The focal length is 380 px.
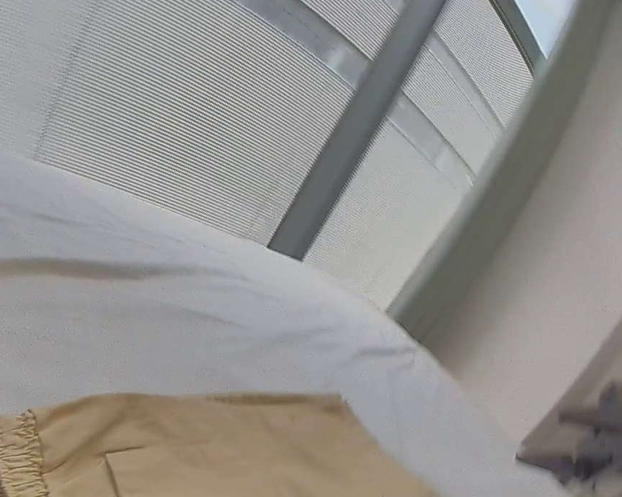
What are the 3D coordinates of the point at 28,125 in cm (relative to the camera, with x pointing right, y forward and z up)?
(-79.7, 90.0, 41.3)

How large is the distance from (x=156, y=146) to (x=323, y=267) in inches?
34.62

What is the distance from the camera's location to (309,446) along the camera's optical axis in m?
0.388

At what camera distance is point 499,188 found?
6.231ft

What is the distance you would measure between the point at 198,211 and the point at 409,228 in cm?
103.4

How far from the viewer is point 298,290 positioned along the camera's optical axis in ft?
3.499

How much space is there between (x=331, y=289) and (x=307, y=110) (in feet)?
2.237

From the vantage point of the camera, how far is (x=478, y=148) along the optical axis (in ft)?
6.313

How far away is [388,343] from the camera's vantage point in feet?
3.682

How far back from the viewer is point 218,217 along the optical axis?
55.85 inches

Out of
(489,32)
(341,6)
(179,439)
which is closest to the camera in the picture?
(179,439)

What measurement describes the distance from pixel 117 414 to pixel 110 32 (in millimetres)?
1146

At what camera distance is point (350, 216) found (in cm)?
167.2

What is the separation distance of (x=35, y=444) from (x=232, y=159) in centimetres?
129.2

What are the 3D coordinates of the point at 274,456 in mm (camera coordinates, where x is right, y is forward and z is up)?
(-27, 331, -201)

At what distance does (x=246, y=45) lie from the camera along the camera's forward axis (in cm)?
122.2

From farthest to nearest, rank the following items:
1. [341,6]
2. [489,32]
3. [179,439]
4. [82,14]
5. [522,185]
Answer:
[522,185]
[489,32]
[341,6]
[82,14]
[179,439]

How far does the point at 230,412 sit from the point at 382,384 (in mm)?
488

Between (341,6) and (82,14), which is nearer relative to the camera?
(82,14)

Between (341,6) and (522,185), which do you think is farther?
(522,185)

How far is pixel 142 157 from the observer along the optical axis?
115.8cm

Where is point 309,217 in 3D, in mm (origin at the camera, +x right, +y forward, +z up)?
(-2, 1538, 123)

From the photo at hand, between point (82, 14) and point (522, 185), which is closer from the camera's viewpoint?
point (82, 14)
